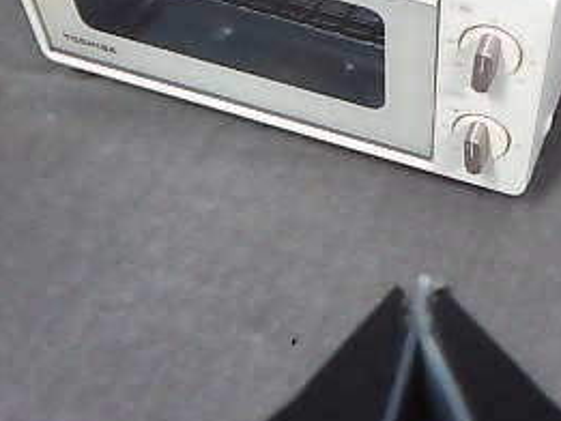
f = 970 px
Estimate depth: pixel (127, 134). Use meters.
About 0.716 m
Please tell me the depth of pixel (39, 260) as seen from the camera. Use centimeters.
About 65.9 cm
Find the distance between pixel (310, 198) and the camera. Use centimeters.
About 67.2 cm
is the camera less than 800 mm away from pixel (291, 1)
Yes
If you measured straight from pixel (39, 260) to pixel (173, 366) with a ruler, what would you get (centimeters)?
About 12.0 cm
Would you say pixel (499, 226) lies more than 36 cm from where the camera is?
Yes
